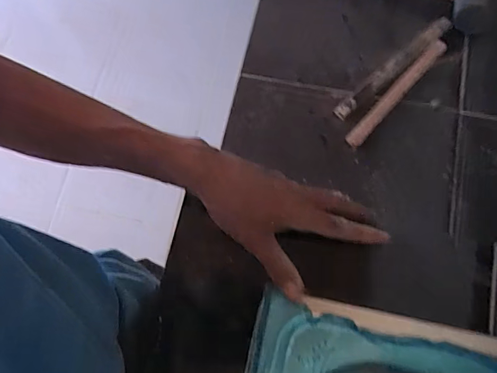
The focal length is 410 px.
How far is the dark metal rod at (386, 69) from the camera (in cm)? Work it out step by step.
Endpoints: (336, 116), (447, 19)
Actual size ≈ 19.9 cm
Size in pixels = √((447 - 336)² + (116 - 19)²) = 147 px
Distance = focal length · actual size / size in pixels = 410 · 19.9 / 147 = 55.5 cm
